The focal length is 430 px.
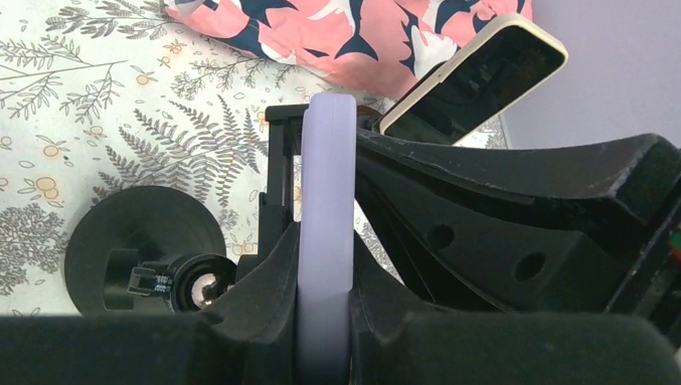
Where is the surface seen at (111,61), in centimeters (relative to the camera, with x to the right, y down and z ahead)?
(-18.2, -10.4, 33.4)

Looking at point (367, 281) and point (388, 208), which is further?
point (388, 208)

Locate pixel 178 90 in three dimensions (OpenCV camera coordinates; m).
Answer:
(-0.138, -0.086, 0.362)

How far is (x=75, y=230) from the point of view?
0.295 metres

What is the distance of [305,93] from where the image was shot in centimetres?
43.4

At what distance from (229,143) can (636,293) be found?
338 mm

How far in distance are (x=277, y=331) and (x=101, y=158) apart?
309 mm

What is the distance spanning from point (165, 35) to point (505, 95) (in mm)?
290

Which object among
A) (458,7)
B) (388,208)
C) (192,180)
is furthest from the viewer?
(458,7)

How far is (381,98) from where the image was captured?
48.9 centimetres

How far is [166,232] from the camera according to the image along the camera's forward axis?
0.322 meters

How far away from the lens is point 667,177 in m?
0.096

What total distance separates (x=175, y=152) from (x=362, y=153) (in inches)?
9.33

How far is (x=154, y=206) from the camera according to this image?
321 mm

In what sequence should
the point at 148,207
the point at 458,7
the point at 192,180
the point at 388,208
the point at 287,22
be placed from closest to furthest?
the point at 388,208, the point at 148,207, the point at 192,180, the point at 287,22, the point at 458,7

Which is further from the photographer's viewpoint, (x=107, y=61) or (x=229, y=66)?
(x=229, y=66)

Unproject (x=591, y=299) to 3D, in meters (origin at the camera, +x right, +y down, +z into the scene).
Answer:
(0.052, 0.022, 0.090)

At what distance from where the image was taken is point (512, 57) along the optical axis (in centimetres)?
31.9

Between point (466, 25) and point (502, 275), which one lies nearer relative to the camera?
point (502, 275)

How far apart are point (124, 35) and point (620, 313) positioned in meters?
0.376

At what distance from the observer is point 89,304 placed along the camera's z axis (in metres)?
0.292

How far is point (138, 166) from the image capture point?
33.5cm

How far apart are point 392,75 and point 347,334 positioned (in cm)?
38.8
